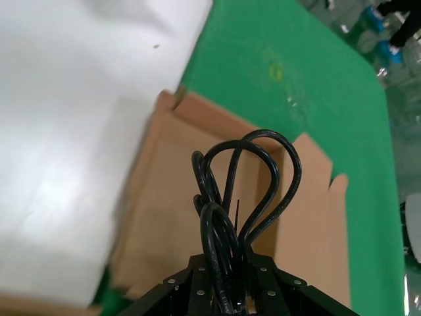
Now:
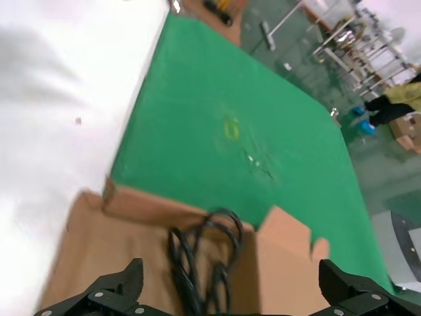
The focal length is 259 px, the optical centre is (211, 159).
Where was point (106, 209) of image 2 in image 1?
[175, 110]
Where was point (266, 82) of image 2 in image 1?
[314, 34]
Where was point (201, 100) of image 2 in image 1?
[252, 42]
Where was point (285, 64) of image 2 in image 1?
[343, 26]
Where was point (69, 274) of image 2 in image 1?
[152, 144]
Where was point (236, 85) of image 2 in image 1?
[285, 34]
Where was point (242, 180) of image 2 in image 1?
[279, 114]
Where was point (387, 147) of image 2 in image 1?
out of view
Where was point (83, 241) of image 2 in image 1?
[159, 128]
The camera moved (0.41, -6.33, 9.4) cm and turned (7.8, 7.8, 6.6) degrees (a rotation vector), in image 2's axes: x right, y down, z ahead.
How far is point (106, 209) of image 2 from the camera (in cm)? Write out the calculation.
Match in image 1: (175, 110)
Lens distortion: small
Without the rotation = (175, 110) rotated by (-7.8, -7.8, -6.6) degrees = (136, 151)
Disparity in y = 151 - 209 = -58 px
Pixels from centre = 151 - 159 = -8 px
Depth = (focal length * move down - pixels from centre * move ahead) / disparity = (259 * (-6.33) - (-8) * 9.4) / (-58) = (-1639.47 - (-75.2)) / (-58) = -1564.27 / (-58) = 27.0 cm
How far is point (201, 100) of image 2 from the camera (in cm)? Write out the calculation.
Match in image 1: (252, 42)
Lens distortion: small
Without the rotation = (252, 42) rotated by (-7.8, -7.8, -6.6) degrees = (204, 81)
Disparity in y = 81 - 100 = -19 px
Pixels from centre = 81 - 159 = -78 px
Depth = (focal length * move down - pixels from centre * move ahead) / disparity = (259 * (-6.33) - (-78) * 9.4) / (-19) = (-1639.47 - (-733.2)) / (-19) = -906.27 / (-19) = 47.7 cm
